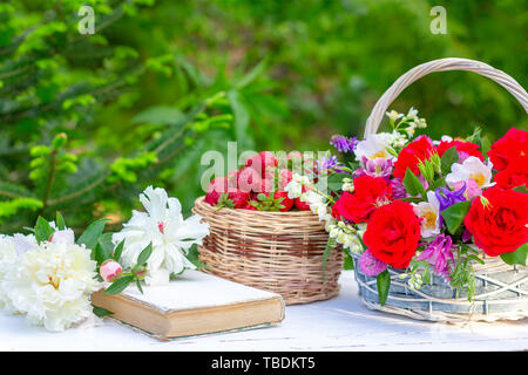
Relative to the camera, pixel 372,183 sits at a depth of 102.0 cm.
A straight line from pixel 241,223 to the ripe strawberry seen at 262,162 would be 9.1 cm long.
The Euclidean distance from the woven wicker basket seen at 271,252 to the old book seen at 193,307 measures 16.0 cm.
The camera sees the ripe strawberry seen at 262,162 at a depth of 113.8 cm.
